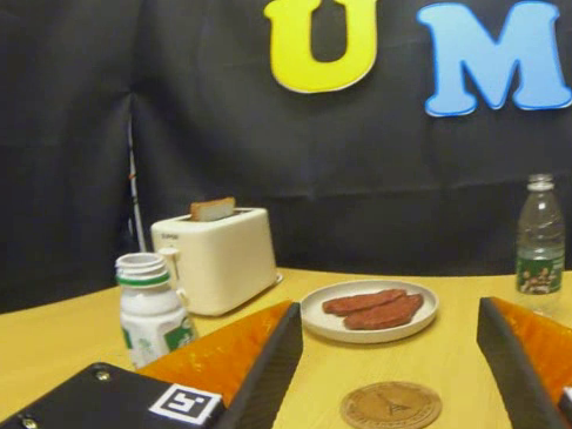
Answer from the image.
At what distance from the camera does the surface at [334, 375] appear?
Its depth is about 14.8 inches.
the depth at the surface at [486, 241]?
The depth is 29.1 inches.
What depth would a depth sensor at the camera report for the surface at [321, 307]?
21.1 inches from the camera.
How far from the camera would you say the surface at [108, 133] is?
Roughly 38.9 inches from the viewpoint.
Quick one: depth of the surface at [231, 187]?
Looks like 38.0 inches.
